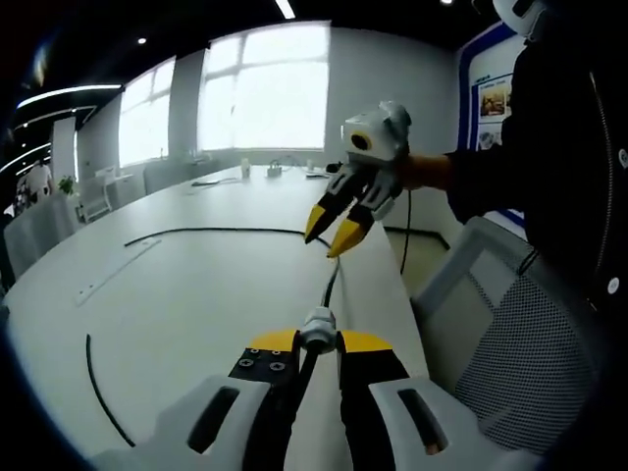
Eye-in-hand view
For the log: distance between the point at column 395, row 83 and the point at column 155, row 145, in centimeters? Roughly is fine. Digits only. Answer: 373
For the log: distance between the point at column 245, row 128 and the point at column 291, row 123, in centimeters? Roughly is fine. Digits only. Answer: 63
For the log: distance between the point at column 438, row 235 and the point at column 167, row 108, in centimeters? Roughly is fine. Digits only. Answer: 455
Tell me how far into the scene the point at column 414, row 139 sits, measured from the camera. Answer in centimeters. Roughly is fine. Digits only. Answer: 196
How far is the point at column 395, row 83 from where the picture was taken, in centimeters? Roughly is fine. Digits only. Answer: 172
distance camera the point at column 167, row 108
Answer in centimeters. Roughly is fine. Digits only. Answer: 220
